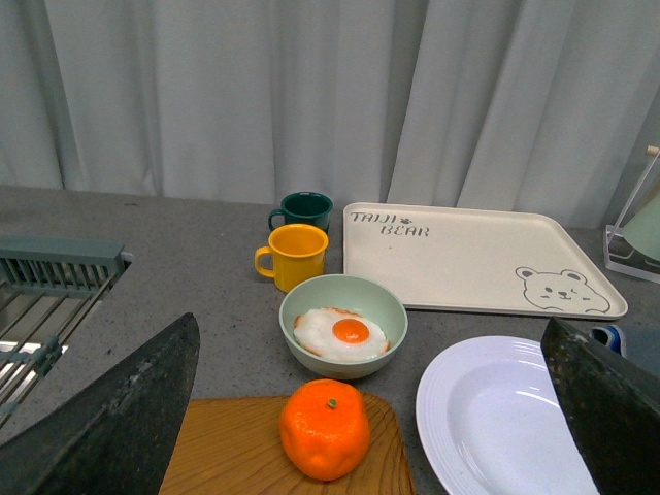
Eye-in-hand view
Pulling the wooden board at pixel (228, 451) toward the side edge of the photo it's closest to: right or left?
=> left
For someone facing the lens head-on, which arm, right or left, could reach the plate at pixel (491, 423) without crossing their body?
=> left
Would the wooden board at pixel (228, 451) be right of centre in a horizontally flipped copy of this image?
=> yes
